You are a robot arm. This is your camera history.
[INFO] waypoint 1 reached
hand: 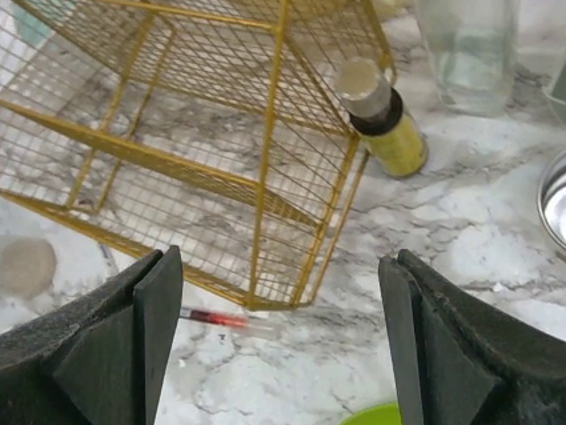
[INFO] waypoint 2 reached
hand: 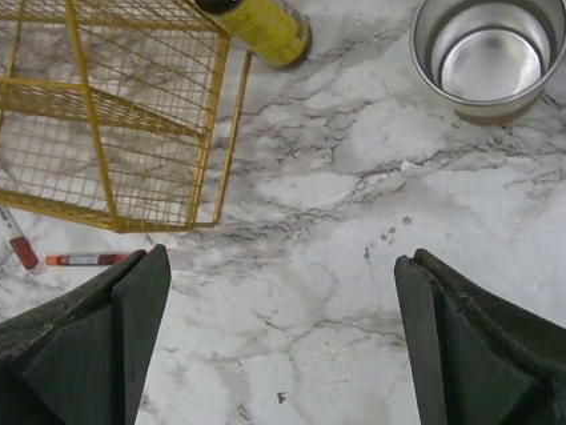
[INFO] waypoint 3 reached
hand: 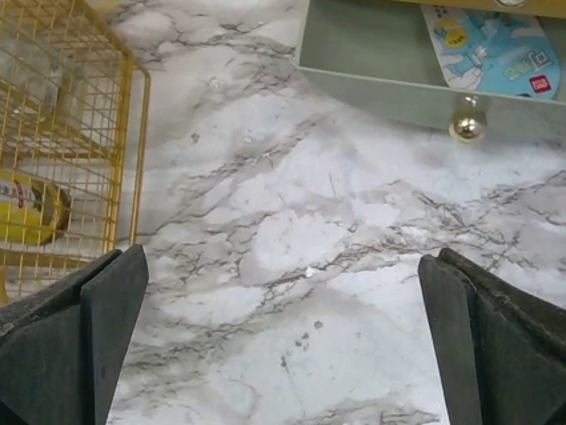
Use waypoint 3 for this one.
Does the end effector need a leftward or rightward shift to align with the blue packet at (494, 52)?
Right

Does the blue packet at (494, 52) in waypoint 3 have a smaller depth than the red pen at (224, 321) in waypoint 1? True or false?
True

